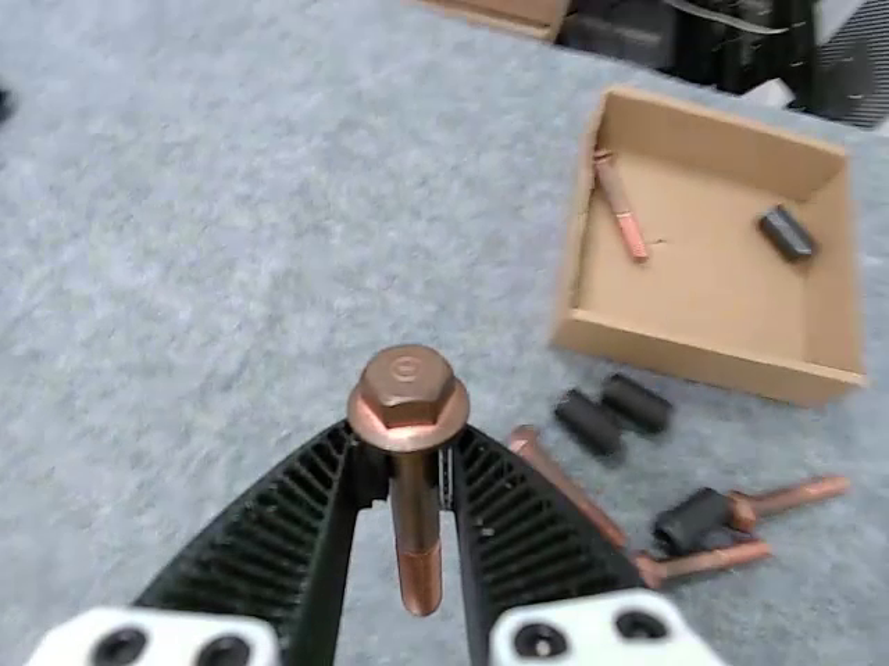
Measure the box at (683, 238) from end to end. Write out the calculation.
Real span ~ 14.7 cm
Edges: (572, 213), (856, 279)
Apparent span = sqrt((856 - 572)**2 + (279 - 213)**2) = 292 px
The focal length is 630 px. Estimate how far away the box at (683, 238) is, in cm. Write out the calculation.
Distance from the camera = focal length * real span / apparent span = 630 * 14.7 / 292 = 31.7 cm
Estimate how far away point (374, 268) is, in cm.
35.2
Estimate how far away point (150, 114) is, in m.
0.389
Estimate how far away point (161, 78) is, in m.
0.403
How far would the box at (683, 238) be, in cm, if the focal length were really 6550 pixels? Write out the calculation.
Distance from the camera = focal length * real span / apparent span = 6550 * 14.7 / 292 = 329.7 cm
